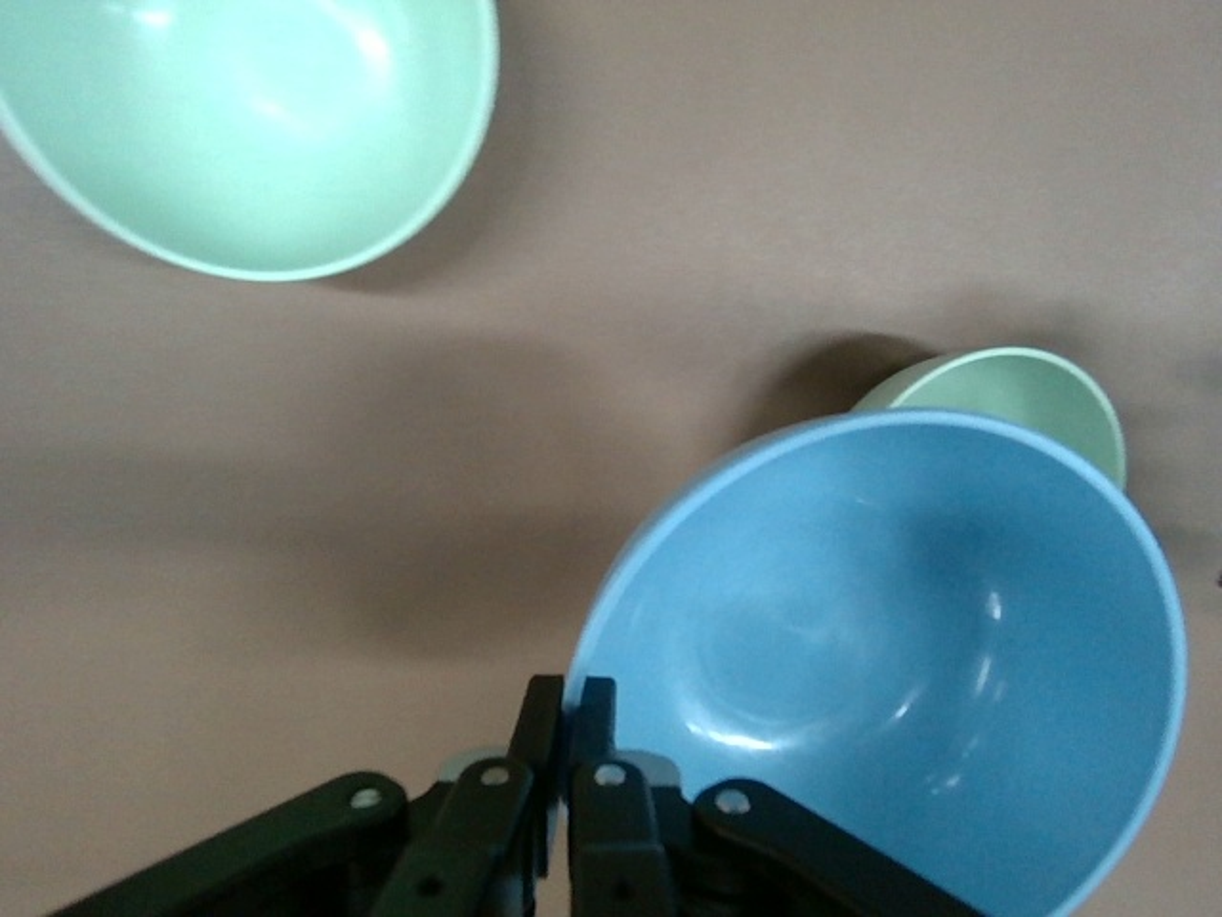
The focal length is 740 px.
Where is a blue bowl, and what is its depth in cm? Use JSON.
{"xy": [905, 619], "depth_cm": 18.9}
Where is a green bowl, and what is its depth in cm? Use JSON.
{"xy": [243, 138], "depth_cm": 24.5}
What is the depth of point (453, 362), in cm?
28.5
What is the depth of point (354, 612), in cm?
30.3
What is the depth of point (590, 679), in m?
0.159
